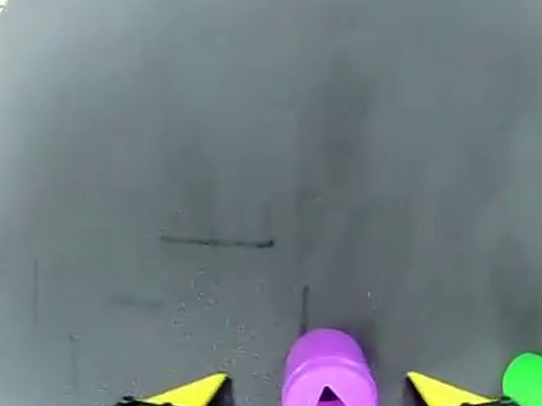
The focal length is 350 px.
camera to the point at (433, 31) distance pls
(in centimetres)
16 cm or so.
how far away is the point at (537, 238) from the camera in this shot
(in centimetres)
It's 13 cm away.
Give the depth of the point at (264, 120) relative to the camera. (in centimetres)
Approximately 16 cm.
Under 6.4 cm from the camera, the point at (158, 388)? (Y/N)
N
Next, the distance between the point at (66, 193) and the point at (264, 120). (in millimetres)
Around 120 mm.
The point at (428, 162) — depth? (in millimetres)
The depth is 148 mm.
